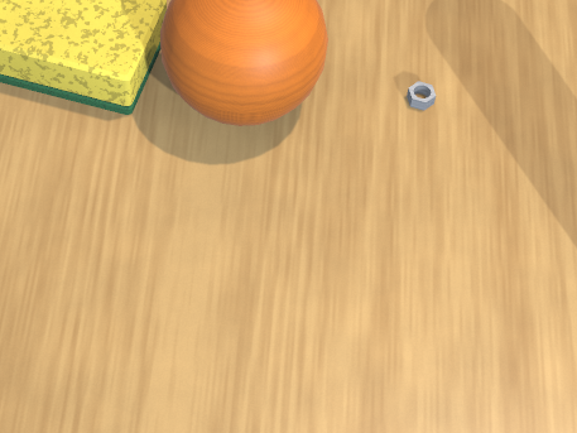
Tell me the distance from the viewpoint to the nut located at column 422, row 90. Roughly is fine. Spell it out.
seventy centimetres
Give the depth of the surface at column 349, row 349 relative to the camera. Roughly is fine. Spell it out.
sixty-one centimetres
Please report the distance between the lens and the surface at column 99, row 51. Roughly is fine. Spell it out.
sixty-seven centimetres
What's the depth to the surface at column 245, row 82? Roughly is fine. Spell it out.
sixty-three centimetres
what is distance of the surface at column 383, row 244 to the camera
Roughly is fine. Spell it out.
sixty-five centimetres
